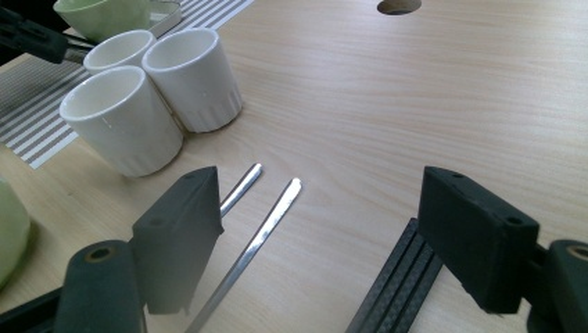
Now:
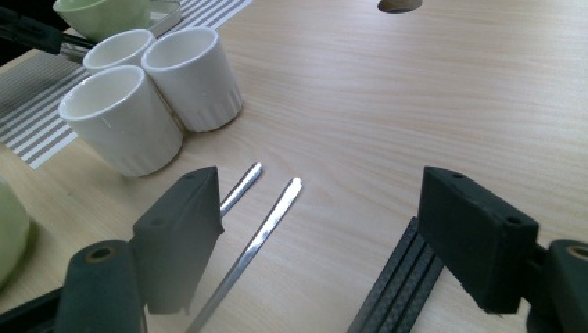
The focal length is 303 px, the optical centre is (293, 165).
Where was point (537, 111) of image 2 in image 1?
[534, 113]
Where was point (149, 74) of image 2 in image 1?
[149, 74]
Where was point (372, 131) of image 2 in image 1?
[371, 132]
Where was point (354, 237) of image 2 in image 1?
[353, 238]
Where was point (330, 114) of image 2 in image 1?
[330, 115]
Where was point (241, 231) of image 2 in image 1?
[241, 231]
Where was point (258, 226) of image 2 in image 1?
[258, 227]
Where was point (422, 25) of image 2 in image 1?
[421, 27]
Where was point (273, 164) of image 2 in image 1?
[273, 165]
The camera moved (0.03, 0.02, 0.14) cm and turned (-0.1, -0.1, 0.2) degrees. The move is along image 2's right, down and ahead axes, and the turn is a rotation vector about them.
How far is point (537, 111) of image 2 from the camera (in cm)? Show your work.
Match in image 1: (534, 113)
Lens distortion: small
Corrected for the turn = (534, 113) rotated by (0.1, 0.1, -0.2) degrees = (535, 112)
Parallax in x = 535 - 537 = -2 px, too small to triangulate
Estimated depth ~ 20.8 cm
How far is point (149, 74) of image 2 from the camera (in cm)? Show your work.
Match in image 1: (149, 74)
Lens distortion: small
Corrected for the turn = (149, 74) rotated by (0.1, 0.1, -0.2) degrees = (149, 74)
Parallax in x = 149 - 149 = 0 px, too small to triangulate
Estimated depth ~ 22.4 cm
